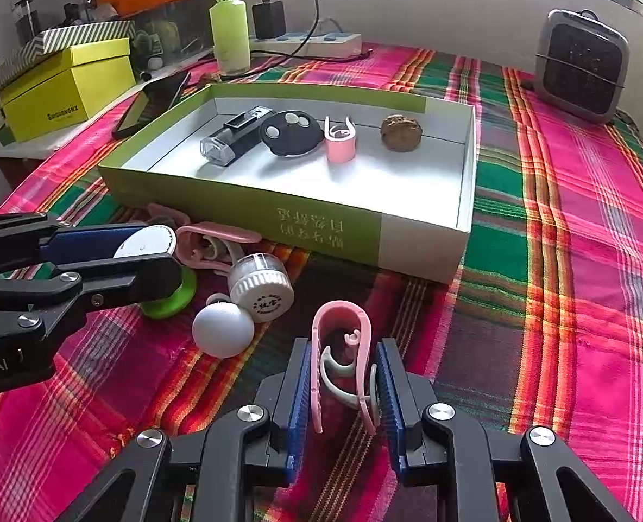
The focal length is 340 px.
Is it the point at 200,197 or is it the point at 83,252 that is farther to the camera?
the point at 200,197

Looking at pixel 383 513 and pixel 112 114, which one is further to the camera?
pixel 112 114

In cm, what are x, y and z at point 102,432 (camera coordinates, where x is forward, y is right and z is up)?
(11.4, -10.2, -7.7)

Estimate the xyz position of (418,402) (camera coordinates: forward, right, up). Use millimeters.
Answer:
(81, 26, -38)

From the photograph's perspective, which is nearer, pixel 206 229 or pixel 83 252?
pixel 83 252

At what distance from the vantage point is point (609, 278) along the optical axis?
5.65 inches

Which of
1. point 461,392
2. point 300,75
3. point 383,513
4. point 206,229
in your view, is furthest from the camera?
point 300,75

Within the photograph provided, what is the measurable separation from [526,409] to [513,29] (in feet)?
2.028

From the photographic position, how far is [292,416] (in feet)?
0.260

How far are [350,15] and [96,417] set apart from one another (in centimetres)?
70.4

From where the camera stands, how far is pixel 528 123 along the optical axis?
0.885 feet

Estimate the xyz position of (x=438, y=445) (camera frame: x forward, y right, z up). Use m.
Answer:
(0.068, 0.028, -0.045)

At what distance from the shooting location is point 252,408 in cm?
8.0

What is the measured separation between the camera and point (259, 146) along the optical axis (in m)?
0.249

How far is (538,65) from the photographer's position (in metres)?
0.296

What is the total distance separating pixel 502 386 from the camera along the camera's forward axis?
4.62 inches

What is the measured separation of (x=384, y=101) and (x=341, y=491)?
0.829ft

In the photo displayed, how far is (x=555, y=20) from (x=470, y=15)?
0.251 meters

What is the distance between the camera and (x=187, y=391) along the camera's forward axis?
129 millimetres

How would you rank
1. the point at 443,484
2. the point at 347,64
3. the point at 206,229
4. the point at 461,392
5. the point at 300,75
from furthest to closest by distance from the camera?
the point at 347,64
the point at 300,75
the point at 206,229
the point at 461,392
the point at 443,484

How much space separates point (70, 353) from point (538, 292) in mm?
253

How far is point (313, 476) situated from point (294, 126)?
21.8 centimetres

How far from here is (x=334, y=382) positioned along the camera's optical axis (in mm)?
113
